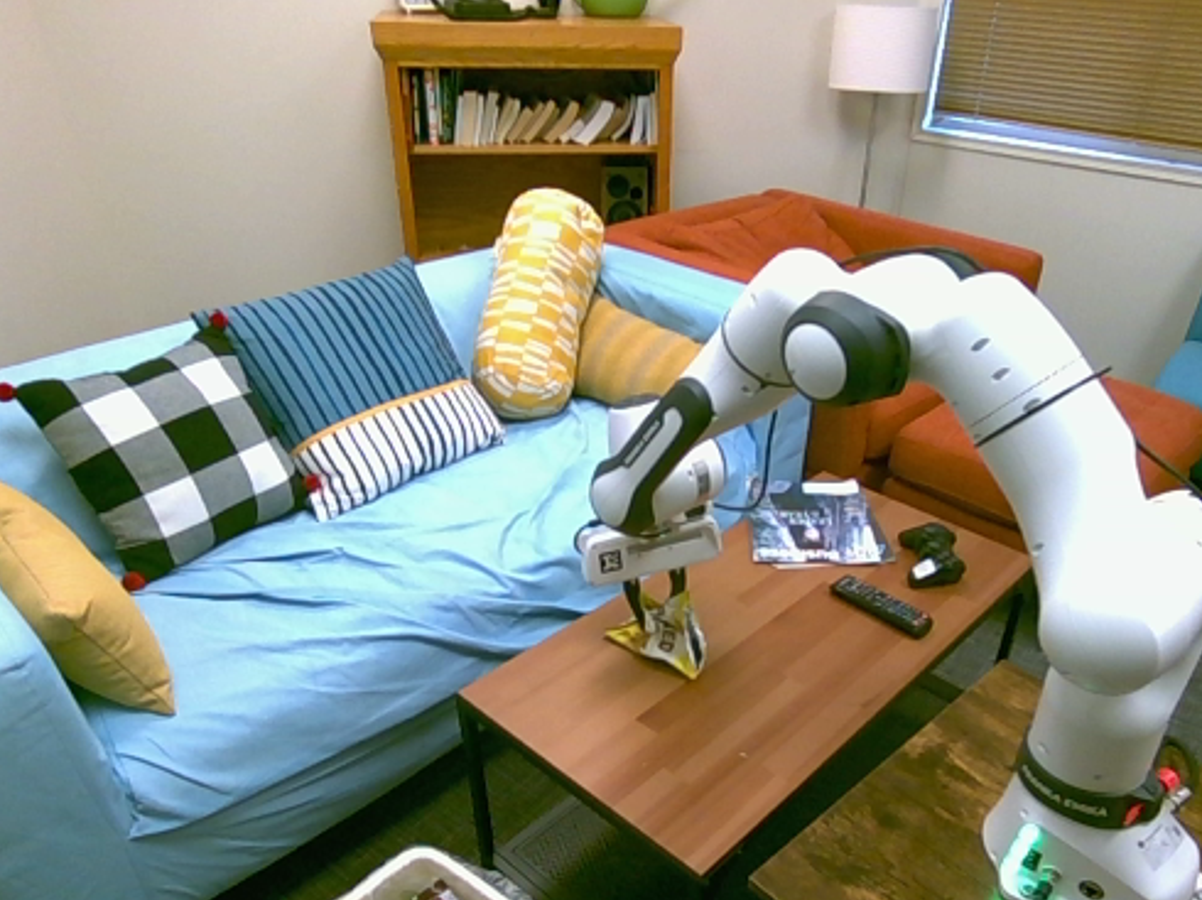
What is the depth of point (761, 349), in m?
0.972
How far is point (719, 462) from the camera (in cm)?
120.5
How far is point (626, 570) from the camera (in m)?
1.348
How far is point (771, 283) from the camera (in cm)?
94.3
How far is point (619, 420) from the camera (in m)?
1.232
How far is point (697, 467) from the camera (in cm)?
118.5
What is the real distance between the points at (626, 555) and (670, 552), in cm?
6.4
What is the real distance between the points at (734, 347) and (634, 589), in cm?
47.0
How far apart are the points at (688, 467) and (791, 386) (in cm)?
20.8
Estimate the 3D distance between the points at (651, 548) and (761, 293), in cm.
47.1
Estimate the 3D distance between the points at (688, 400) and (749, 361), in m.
0.079
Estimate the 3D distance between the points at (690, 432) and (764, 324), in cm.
14.4
